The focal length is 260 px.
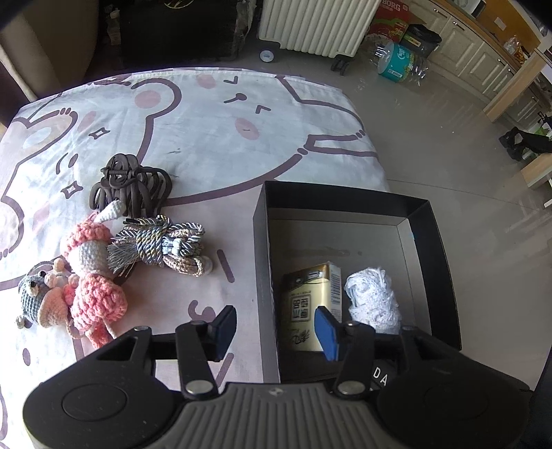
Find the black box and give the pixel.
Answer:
[424, 221]

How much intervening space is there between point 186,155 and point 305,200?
0.16 m

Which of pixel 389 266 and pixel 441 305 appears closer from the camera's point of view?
pixel 441 305

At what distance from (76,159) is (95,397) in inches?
13.82

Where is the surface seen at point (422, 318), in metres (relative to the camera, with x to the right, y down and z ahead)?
(0.176, 0.079, 0.264)

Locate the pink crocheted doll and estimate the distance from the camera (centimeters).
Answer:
[91, 273], 18.4 centimeters

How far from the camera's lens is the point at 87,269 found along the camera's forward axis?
0.18 m

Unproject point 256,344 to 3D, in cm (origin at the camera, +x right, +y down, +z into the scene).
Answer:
(-1.7, 8.7, 23.1)

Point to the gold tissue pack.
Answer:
(305, 304)

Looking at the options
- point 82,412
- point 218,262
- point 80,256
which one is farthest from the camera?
point 218,262

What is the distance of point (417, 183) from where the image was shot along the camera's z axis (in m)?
0.61

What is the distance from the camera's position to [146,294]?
0.739 feet

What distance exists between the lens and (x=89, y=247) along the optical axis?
184 millimetres

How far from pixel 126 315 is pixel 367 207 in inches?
10.87

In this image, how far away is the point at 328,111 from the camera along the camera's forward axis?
0.38 meters

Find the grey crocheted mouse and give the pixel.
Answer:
(32,293)

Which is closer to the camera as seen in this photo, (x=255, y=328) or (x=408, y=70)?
(x=255, y=328)

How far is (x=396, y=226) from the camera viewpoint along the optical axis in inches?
12.36

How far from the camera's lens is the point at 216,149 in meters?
0.30

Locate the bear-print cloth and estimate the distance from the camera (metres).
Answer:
(214, 114), 0.325 metres

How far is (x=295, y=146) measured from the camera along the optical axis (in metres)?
0.33

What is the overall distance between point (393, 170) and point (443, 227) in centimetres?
20.7
